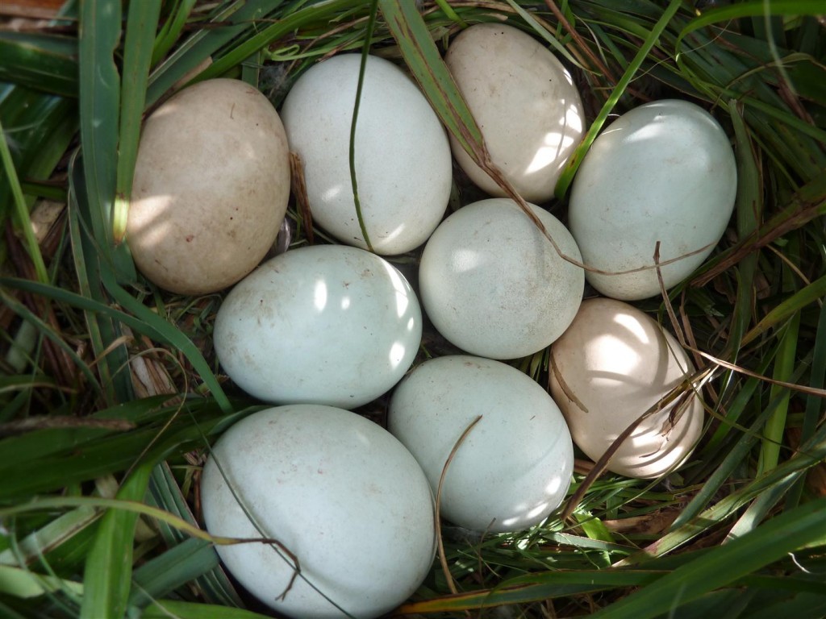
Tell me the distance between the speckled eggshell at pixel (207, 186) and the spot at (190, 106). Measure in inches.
Straight line: 0.9 inches.

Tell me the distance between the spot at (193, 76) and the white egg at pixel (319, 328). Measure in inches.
Straight line: 3.2 inches.

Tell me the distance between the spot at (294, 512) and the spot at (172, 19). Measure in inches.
Straight line: 5.3 inches.

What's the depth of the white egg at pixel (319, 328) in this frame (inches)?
Roughly 11.0 inches from the viewpoint.

